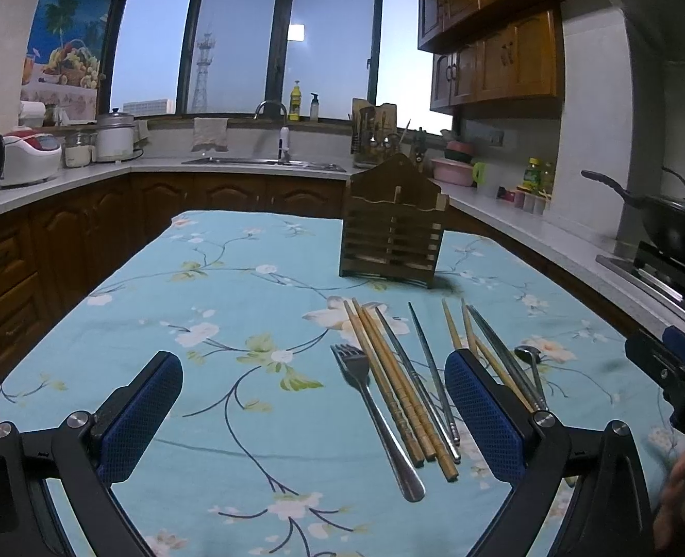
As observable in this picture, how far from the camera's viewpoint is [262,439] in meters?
0.190

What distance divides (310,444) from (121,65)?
261.9 cm

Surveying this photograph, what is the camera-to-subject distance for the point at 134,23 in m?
1.377

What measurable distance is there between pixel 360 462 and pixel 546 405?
189 mm

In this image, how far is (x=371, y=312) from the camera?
14.73 inches

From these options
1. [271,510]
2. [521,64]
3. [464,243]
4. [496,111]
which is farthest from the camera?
[496,111]

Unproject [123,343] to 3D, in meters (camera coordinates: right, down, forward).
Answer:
(-0.201, 0.064, 0.241)

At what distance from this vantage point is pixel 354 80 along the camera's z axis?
184.5cm

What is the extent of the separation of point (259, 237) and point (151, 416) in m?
0.521

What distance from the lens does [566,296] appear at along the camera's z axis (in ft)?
1.602

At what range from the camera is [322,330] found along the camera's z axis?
325 millimetres

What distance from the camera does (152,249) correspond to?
1.495ft

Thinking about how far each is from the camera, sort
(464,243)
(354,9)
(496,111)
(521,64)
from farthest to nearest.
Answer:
1. (354,9)
2. (496,111)
3. (521,64)
4. (464,243)

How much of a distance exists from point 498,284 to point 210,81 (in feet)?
6.993

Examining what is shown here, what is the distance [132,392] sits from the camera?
0.229 ft

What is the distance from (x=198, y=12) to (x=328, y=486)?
8.421 ft

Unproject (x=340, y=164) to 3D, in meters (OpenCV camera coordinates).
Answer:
(-0.002, -0.680, 1.831)

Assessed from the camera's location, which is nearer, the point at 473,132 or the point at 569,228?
the point at 569,228

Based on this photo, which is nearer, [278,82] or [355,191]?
[355,191]

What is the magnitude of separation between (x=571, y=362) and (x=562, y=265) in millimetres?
347

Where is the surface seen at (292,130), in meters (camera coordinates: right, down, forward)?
(-0.290, -0.889, 1.760)

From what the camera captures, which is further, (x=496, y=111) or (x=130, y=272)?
(x=496, y=111)

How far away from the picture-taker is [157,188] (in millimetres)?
1291
